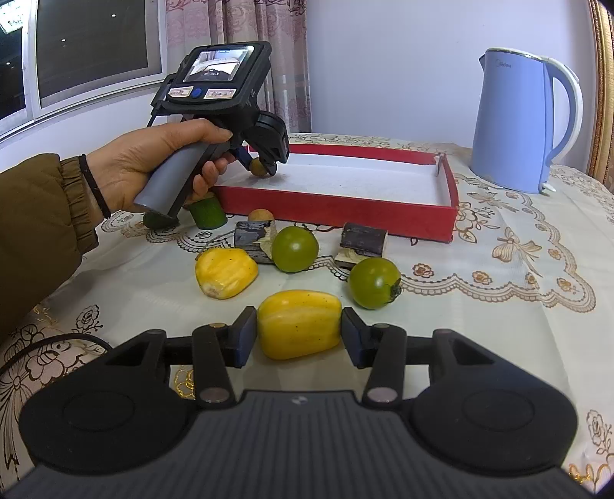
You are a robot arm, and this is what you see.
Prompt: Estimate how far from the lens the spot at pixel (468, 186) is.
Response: 362 mm

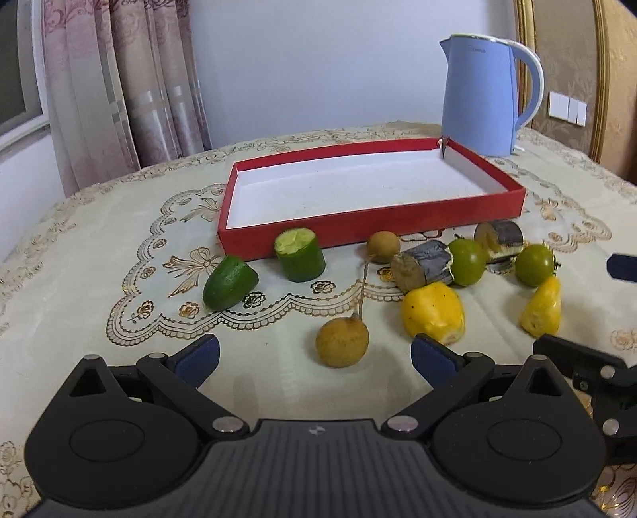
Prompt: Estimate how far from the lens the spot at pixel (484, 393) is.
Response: 80 mm

